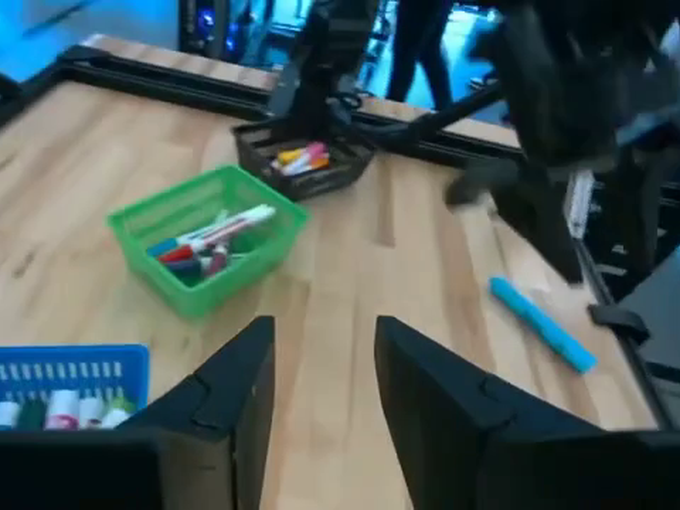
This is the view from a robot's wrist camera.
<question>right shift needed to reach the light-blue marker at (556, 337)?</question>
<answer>Yes</answer>
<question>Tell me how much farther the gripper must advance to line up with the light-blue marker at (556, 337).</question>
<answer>Approximately 288 mm.</answer>
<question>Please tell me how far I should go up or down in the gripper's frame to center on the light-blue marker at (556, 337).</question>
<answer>Down by 163 mm.</answer>
